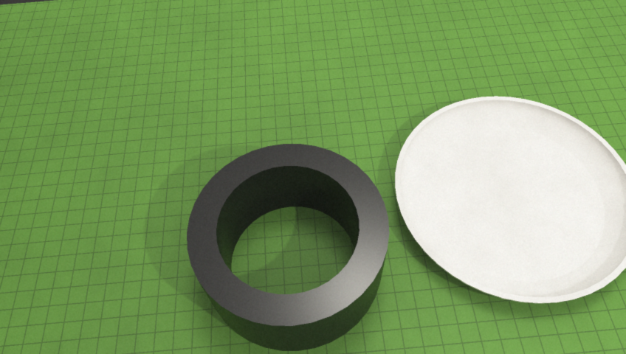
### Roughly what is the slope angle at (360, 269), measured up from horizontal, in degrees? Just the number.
0

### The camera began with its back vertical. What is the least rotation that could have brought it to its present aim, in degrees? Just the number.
58

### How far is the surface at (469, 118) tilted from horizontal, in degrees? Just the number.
30

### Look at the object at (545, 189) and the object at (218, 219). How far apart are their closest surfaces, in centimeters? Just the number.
1.7

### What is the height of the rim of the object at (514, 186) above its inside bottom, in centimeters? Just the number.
1.1

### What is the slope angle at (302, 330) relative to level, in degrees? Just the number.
90

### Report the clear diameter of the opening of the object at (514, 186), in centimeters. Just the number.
14.2

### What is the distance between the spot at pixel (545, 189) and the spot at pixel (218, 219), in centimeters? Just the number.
20.8

